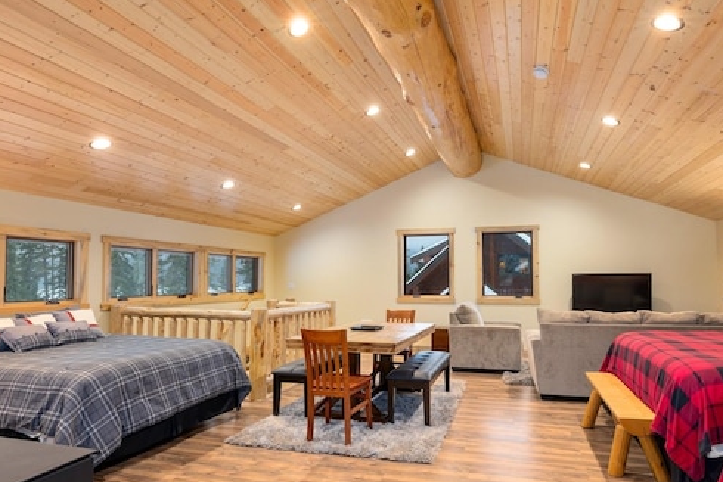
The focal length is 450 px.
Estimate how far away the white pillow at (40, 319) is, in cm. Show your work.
Endpoints: (27, 322), (55, 318)
Physical size ~ 24.0 cm
Apparent size = sqrt((55 - 27)**2 + (322 - 318)**2) = 28 px
Depth = focal length * physical size / apparent size = 450 * 24.0 / 28 = 385.7 cm
